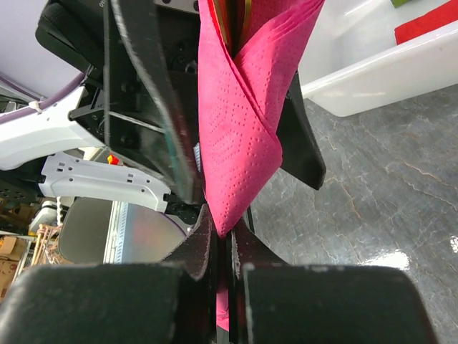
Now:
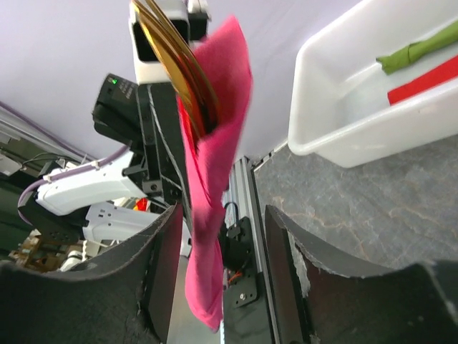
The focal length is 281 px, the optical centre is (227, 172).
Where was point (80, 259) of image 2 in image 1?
[55, 209]
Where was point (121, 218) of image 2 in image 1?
[85, 172]
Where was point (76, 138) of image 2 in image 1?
[28, 77]
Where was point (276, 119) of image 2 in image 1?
hidden
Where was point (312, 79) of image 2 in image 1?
hidden
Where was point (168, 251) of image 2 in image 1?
on the gripper
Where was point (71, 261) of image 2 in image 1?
[46, 211]
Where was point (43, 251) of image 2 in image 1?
[14, 202]
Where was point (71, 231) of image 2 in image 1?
[25, 188]
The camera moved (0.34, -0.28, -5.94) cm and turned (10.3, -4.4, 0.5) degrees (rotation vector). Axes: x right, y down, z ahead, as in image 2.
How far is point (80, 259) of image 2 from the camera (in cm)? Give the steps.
In image 1: (55, 209)
Lens distortion: small
With the camera's turn undone = (55, 209) rotated by (-10.3, 4.4, -0.5) degrees = (78, 261)
Shift in x = 78 - 80 = -2 px, too small to triangulate
Depth by eye: about 353.6 cm
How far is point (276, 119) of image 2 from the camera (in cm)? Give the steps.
In image 1: hidden, so can't triangulate
Depth by eye: about 74.8 cm
